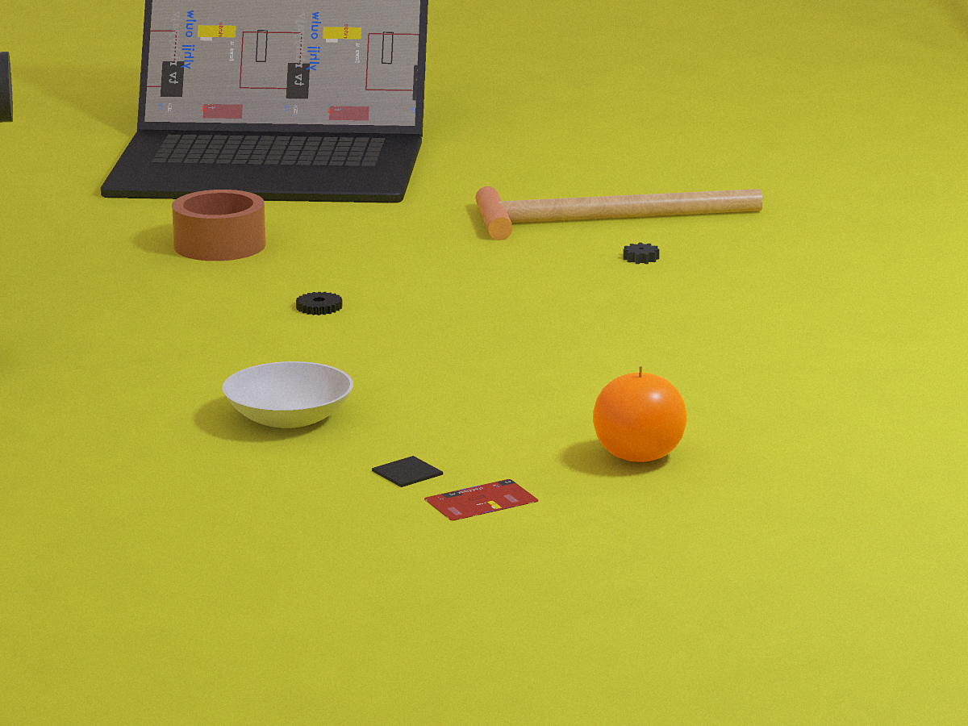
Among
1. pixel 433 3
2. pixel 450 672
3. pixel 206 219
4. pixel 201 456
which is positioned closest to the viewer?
pixel 450 672

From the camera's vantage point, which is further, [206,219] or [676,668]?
[206,219]

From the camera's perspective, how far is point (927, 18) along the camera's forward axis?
13.169 feet

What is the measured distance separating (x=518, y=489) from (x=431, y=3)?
1.704 meters

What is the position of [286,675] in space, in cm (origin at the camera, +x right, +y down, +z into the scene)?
(-15.1, 23.9, 220.8)

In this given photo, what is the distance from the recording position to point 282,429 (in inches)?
104.71

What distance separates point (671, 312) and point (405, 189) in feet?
1.577

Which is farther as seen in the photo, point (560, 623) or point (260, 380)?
point (260, 380)

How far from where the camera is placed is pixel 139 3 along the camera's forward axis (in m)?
4.123

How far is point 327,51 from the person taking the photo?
3510 mm

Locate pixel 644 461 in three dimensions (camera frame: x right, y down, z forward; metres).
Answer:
(0.142, 0.087, 2.567)

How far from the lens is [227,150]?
3421 mm

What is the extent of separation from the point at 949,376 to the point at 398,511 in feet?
1.981

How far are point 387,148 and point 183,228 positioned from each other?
40.8 centimetres

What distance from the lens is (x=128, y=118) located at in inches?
141.45

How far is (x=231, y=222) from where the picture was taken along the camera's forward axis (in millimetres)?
3081

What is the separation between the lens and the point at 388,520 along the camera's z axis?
2471 mm
